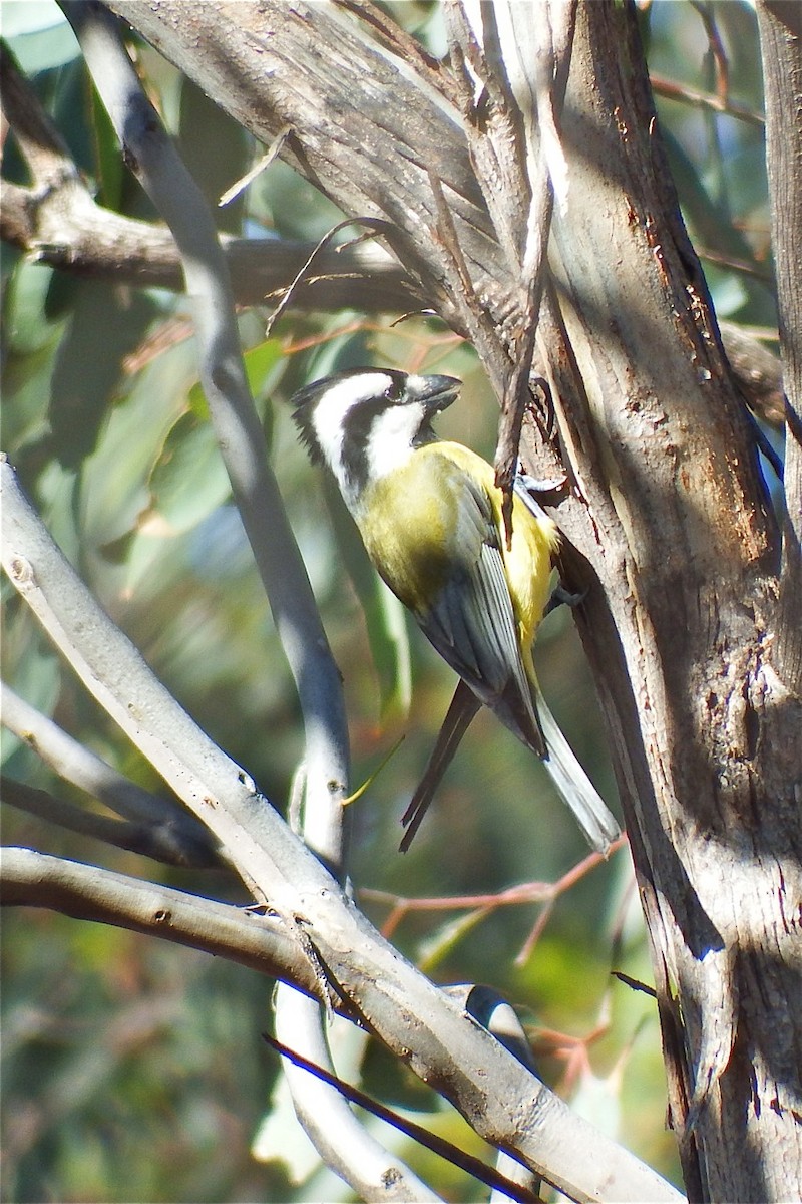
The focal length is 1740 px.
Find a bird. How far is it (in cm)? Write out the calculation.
Pixel: (450, 562)
Opposite edges: (356, 367), (597, 851)
Apparent size = √((597 - 356)² + (851 - 367)²) = 541 px
Physical size ≈ 15.0 cm
Distance = focal length · physical size / apparent size = 1740 · 15.0 / 541 = 48.2 cm
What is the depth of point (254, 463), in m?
0.408
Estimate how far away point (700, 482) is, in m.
0.354
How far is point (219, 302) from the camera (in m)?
0.414
